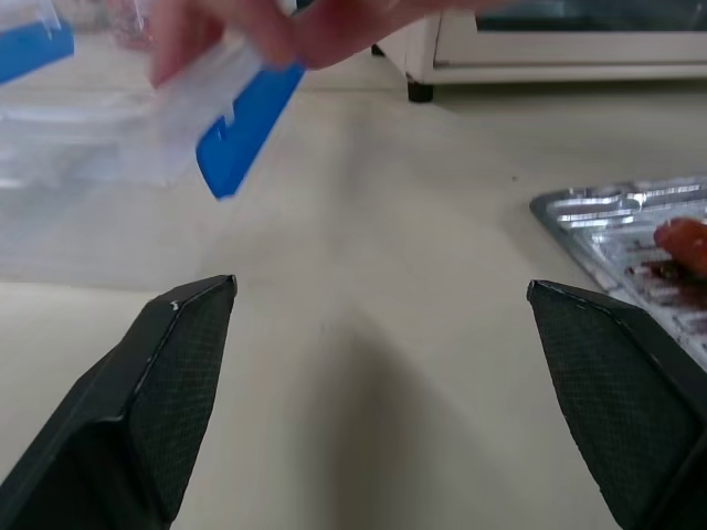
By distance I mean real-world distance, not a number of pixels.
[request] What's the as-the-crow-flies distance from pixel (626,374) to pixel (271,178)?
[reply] 0.190 m
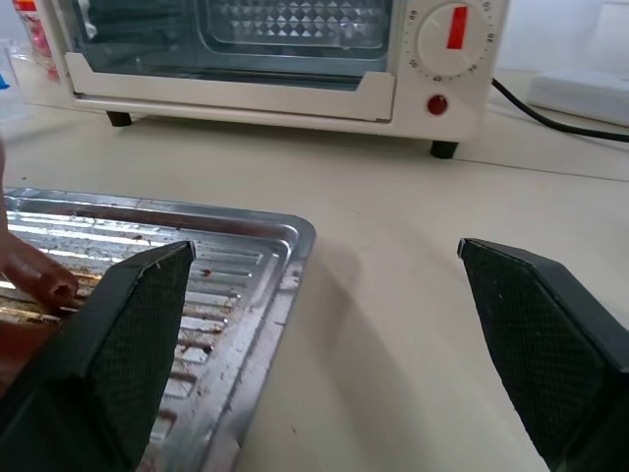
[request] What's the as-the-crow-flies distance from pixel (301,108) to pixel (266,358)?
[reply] 0.180 m
